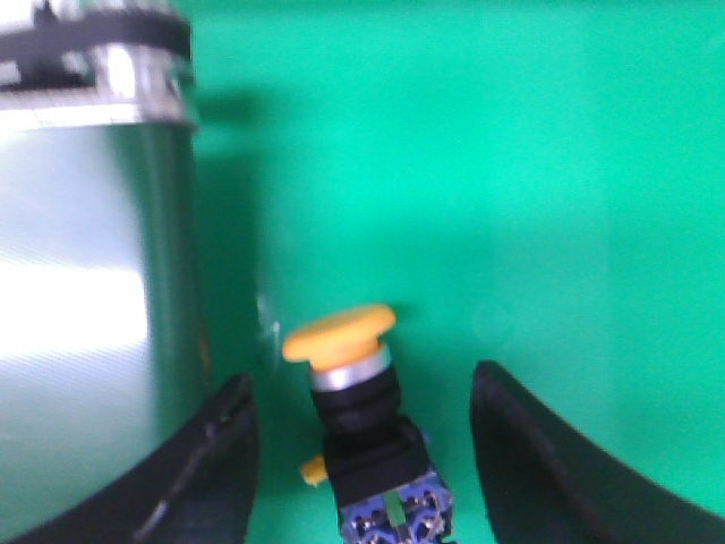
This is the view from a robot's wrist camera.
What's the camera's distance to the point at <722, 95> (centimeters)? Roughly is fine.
21 centimeters
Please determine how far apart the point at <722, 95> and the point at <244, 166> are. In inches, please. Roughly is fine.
7 inches
